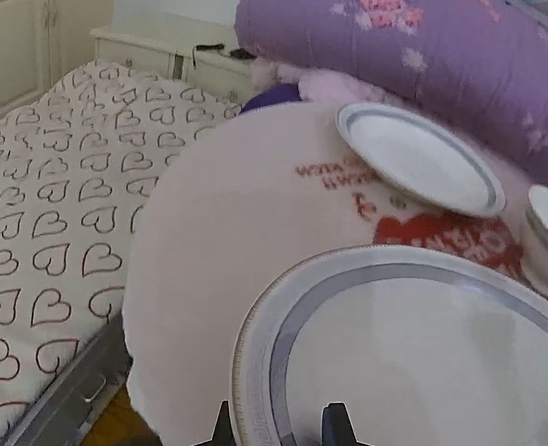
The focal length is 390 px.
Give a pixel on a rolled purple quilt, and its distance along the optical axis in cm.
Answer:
(468, 32), 75.0 cm

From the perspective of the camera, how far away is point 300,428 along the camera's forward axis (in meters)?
0.112

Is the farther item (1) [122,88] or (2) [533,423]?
(1) [122,88]

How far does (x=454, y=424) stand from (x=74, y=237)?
36.58 inches

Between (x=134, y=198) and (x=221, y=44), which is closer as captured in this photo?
(x=134, y=198)

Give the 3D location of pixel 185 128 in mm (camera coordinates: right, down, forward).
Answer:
(-286, -316, 1271)

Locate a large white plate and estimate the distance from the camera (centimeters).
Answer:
[456,379], 15.9 centimeters

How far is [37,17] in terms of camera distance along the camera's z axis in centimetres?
131.9

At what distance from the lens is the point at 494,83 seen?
0.749m

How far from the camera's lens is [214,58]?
142.0 centimetres

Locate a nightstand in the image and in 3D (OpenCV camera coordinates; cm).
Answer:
[155,39], at (-47.1, -76.9, 147.0)

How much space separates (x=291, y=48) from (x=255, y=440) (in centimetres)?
89.6

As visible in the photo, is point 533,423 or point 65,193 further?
point 65,193

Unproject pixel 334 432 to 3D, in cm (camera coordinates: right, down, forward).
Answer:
(1.6, 5.5, 9.5)

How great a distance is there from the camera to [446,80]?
0.775 metres

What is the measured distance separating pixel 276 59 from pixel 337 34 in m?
0.171

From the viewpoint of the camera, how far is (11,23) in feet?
3.973

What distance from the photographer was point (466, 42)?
0.751 metres

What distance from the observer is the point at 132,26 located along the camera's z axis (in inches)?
62.11

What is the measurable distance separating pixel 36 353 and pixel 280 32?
858mm

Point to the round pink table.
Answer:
[217, 253]
